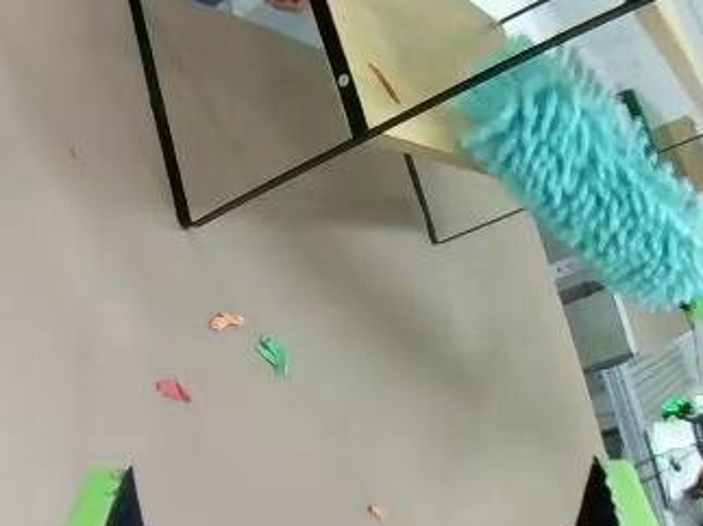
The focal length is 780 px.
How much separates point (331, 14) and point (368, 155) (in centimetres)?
40.0

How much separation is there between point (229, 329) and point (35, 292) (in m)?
0.17

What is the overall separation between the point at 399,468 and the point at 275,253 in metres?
0.23

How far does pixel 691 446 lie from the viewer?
2056 millimetres

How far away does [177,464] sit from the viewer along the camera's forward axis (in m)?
0.49

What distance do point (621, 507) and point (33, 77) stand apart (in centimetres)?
49.6

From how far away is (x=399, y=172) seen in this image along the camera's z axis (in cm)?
95.0

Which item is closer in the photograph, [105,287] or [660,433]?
[105,287]

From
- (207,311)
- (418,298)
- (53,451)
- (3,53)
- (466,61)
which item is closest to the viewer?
(53,451)

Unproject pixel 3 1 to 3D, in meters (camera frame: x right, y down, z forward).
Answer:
(-0.247, -0.189, 0.503)

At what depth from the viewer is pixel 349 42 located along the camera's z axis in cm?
50.2

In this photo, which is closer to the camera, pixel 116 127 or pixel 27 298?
pixel 27 298

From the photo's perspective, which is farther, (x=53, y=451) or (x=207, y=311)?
(x=207, y=311)

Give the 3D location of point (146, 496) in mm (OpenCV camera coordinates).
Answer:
(-124, 142, 453)

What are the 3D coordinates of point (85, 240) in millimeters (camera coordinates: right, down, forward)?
(-173, -15, 492)

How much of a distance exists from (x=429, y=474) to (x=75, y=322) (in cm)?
41.0

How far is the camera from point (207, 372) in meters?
0.54

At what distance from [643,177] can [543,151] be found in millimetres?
86

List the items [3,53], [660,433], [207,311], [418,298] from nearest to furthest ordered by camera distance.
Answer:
[3,53] → [207,311] → [418,298] → [660,433]

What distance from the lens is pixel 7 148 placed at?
462 millimetres

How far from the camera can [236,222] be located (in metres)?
0.64

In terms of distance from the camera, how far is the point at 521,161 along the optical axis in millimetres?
507

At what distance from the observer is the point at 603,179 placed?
0.51m
